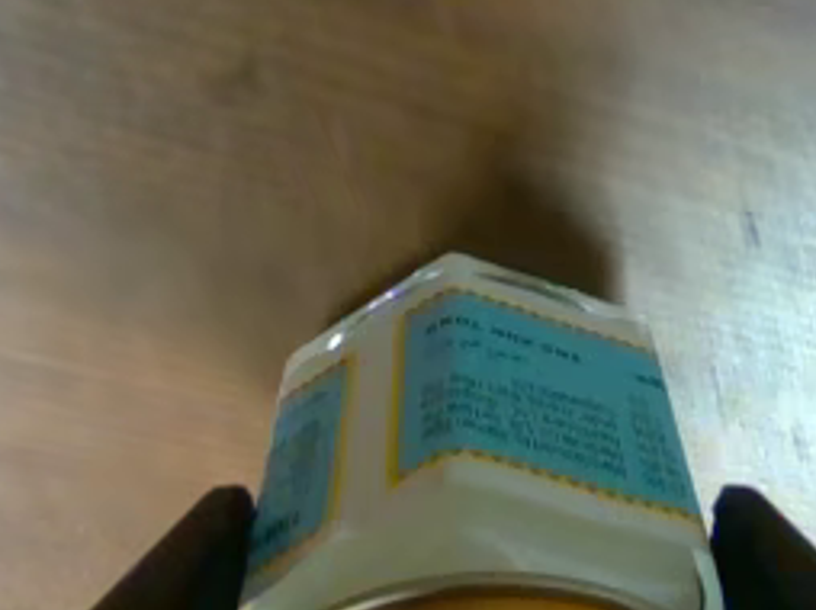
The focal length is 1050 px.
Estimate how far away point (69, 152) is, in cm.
9.9
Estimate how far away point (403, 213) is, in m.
0.10
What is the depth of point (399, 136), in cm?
10.1
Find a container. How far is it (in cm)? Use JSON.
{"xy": [483, 601], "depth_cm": 7.1}
